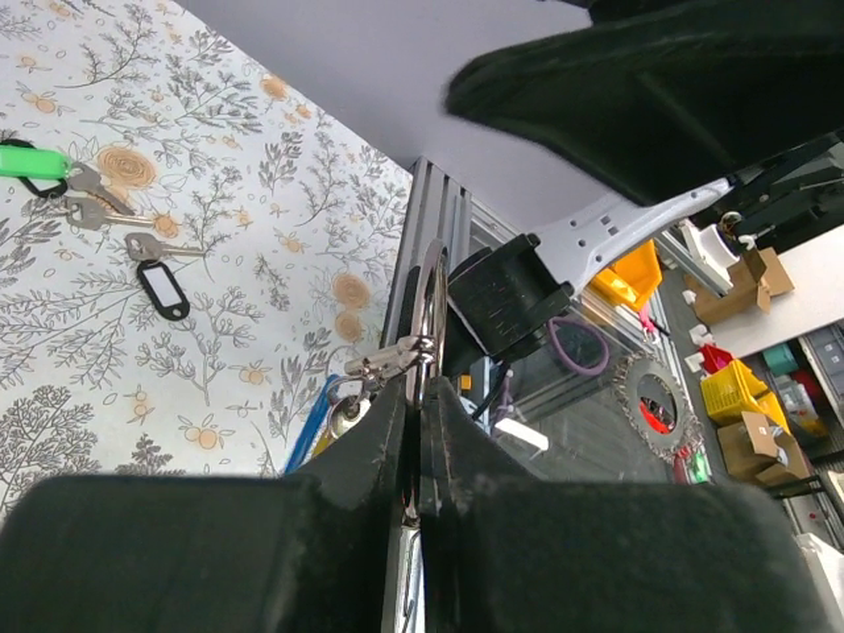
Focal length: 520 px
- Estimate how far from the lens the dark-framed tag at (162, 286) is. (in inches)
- Maybe 13.9 inches.
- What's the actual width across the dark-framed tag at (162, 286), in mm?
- The dark-framed tag at (162, 286): about 23 millimeters.
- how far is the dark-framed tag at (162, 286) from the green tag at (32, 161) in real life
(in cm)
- 11.4 centimeters or so.
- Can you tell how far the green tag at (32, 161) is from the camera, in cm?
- 33.4 centimeters from the camera.
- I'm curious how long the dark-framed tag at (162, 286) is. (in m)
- Approximately 0.049 meters.
